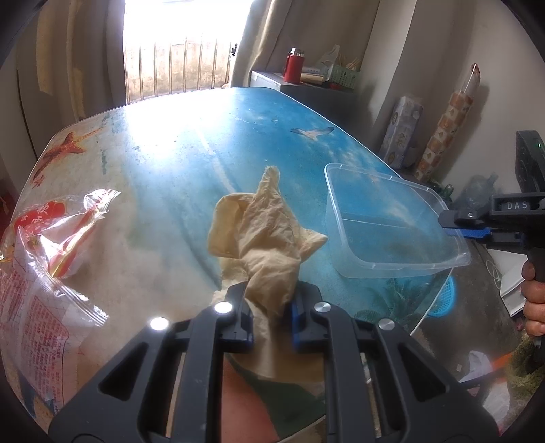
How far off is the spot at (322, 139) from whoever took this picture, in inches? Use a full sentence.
The z-distance from the camera to the spot at (322, 139) is 12.6 inches.
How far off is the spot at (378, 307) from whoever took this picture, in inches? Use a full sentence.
The z-distance from the camera to the spot at (378, 307) is 5.7 inches.
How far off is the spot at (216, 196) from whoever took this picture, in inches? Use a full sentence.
The z-distance from the camera to the spot at (216, 196) is 7.7 inches.
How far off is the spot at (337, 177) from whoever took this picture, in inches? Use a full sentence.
The z-distance from the camera to the spot at (337, 177) is 9.9 inches.
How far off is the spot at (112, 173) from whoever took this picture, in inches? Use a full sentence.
The z-distance from the camera to the spot at (112, 173) is 7.5 inches.
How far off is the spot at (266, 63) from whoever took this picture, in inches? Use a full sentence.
The z-distance from the camera to the spot at (266, 63) is 38.9 inches.
